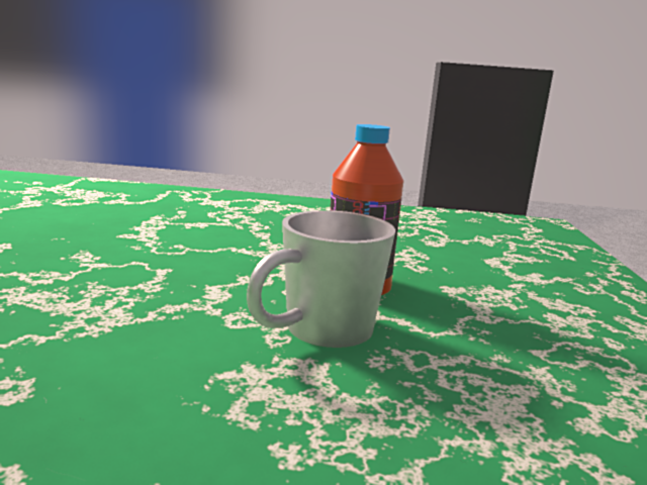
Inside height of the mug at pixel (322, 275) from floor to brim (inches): 3.2
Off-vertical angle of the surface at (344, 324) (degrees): 6
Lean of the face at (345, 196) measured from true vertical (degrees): 1
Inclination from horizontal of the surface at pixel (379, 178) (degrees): 57
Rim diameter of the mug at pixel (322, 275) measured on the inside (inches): 3.0
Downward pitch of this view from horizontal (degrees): 18
